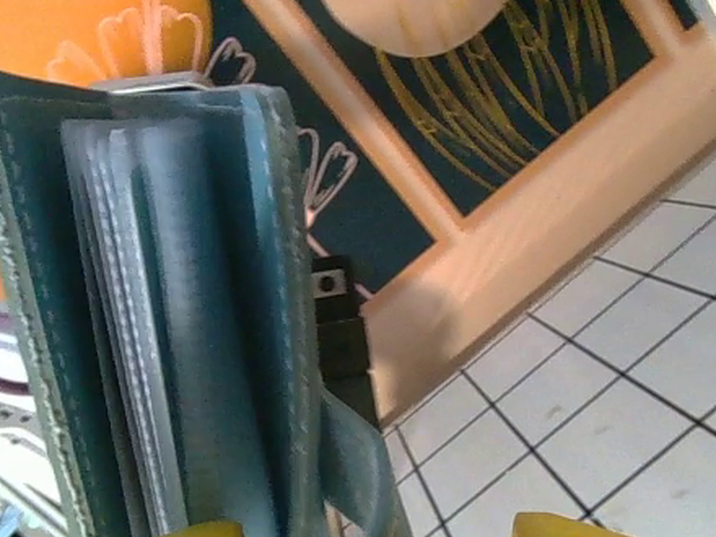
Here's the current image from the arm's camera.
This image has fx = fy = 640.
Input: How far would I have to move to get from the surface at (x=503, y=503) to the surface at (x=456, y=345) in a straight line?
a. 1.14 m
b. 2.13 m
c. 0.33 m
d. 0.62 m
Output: c. 0.33 m
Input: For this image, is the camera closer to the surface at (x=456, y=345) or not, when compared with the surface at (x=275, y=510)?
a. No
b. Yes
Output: a. No
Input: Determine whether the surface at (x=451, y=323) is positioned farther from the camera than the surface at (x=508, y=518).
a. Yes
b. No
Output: a. Yes
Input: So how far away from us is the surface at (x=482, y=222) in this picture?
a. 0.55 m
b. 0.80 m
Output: b. 0.80 m
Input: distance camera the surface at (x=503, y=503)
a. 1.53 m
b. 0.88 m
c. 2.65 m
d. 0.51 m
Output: d. 0.51 m
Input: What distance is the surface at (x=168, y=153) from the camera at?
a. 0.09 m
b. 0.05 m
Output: a. 0.09 m
